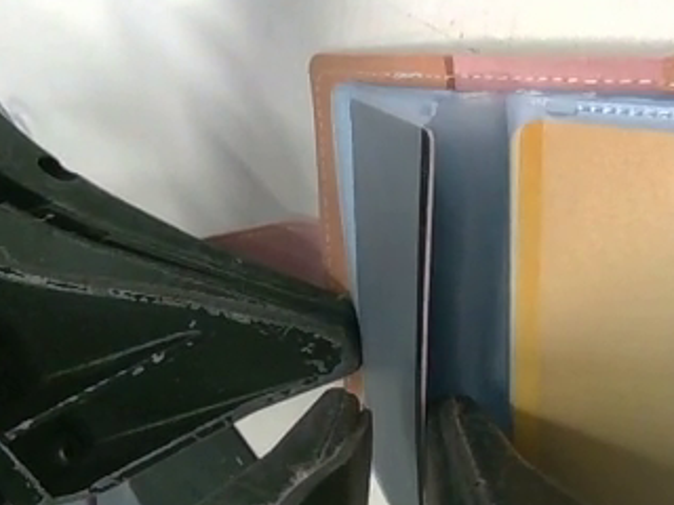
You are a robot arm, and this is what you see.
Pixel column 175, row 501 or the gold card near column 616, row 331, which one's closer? The gold card near column 616, row 331.
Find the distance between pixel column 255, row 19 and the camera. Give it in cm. Roughly 21.2 centimeters.
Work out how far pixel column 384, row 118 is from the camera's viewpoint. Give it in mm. Roughly 158 millimeters.
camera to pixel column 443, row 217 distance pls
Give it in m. Roughly 0.147 meters.
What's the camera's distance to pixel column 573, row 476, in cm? Roughly 12.8 centimeters.
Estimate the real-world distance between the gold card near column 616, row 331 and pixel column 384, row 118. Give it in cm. Roughly 6.3 centimeters.
